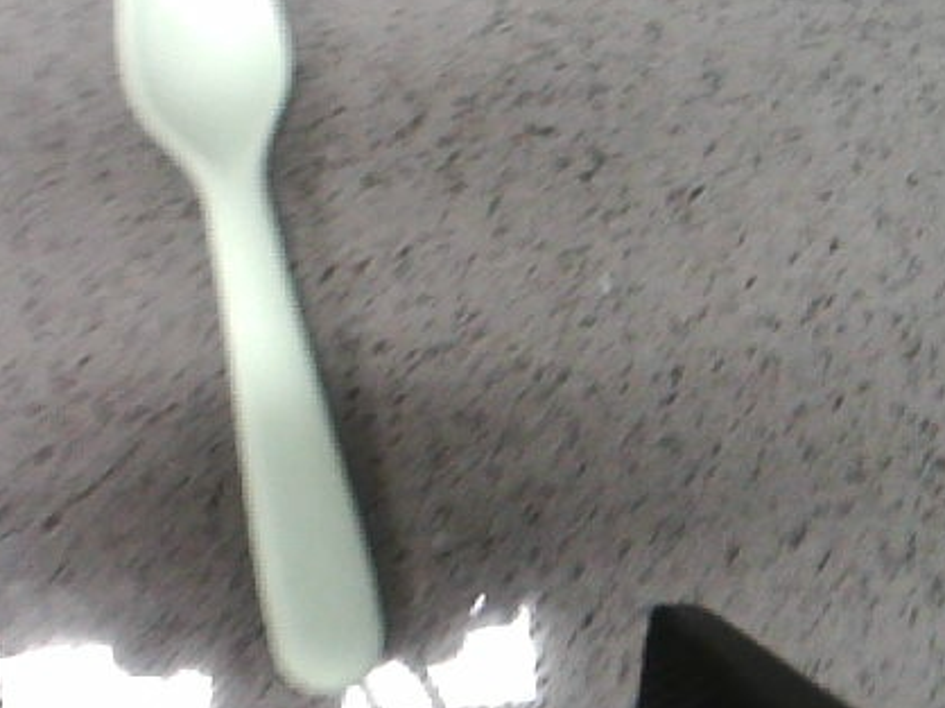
**Question:** How much should the end effector move right or left, up or down, and forward or back to get to the spoon (mm)?
**Answer:** left by 21 millimetres, up by 59 millimetres, forward by 131 millimetres

